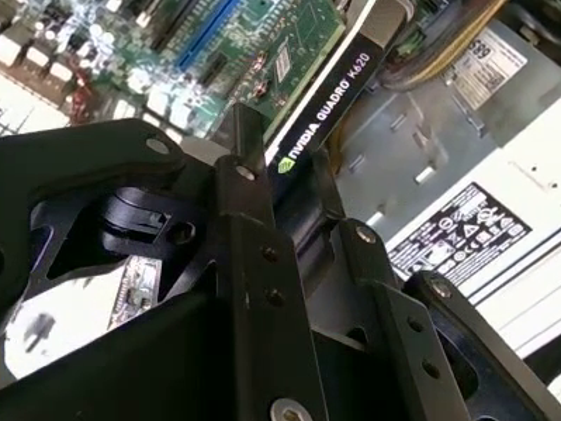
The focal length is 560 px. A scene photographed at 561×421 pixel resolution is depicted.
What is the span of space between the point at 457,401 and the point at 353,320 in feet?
0.08

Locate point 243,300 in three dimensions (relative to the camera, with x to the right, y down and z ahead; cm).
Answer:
(-0.5, 1.3, 8.0)

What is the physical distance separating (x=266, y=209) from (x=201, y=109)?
31.2cm

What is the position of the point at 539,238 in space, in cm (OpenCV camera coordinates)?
(13.9, 1.5, 30.7)

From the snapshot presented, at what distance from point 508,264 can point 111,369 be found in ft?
0.95

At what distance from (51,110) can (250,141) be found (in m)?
0.27

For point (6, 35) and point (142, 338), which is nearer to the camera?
point (142, 338)

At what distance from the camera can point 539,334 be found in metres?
0.61

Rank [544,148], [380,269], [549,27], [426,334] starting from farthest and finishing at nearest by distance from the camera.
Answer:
[549,27]
[544,148]
[380,269]
[426,334]

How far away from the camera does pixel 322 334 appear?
3.62 inches

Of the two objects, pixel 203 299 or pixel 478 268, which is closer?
pixel 203 299

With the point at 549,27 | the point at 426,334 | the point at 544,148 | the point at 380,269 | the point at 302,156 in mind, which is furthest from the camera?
the point at 549,27

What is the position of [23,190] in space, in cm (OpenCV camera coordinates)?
(-3.8, -0.3, 7.9)

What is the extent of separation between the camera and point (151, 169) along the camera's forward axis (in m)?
0.10

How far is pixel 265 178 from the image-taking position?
0.12 meters

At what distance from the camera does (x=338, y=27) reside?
14.1 centimetres

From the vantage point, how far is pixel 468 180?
285 millimetres

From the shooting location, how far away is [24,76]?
1.163 feet

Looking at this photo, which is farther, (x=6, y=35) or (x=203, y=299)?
(x=6, y=35)

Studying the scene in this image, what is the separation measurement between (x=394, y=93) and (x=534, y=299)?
32.1cm

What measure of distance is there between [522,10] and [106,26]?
26.0 centimetres

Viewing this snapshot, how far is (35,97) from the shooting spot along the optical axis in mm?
351

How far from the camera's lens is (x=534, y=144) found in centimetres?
27.5
